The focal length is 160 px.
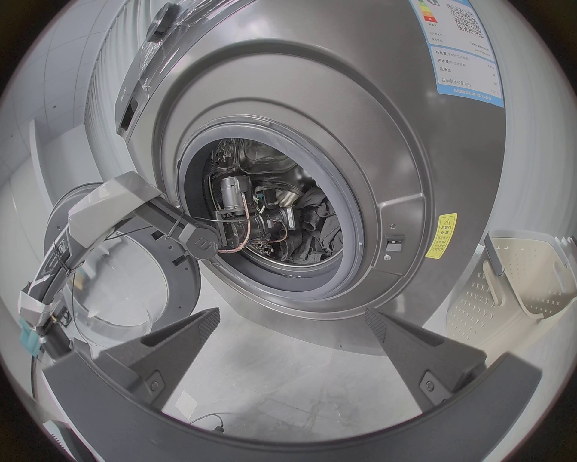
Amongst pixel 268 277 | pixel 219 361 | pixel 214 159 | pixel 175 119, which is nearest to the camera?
pixel 175 119

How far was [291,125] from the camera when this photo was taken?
12.2 cm

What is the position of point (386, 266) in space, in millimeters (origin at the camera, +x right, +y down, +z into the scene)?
(117, 43, 167)

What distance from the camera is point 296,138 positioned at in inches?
4.92

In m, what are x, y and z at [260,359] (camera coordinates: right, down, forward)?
(-0.101, 0.460, 0.455)

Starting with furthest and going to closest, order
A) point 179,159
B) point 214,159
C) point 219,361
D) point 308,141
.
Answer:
point 219,361 → point 214,159 → point 179,159 → point 308,141

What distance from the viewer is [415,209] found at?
11.5 cm

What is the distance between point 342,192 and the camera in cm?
13.7

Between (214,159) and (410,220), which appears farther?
(214,159)

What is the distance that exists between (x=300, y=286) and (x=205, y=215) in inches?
9.80

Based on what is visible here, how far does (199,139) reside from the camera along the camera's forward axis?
15.9 centimetres

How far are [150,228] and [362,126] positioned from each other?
1.248ft

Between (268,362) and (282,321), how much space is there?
8.05 inches

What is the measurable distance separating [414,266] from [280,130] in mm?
199

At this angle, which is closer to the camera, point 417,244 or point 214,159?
point 417,244

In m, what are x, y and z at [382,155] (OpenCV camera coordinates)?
(0.074, -0.060, 0.106)

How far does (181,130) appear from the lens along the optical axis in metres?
0.166

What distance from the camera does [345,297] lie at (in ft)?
0.777

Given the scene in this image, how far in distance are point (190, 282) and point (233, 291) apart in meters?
0.131

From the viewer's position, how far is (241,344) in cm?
51.4

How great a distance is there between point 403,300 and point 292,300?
208 mm

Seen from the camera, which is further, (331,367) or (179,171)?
(331,367)

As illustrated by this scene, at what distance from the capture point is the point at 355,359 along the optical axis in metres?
0.382
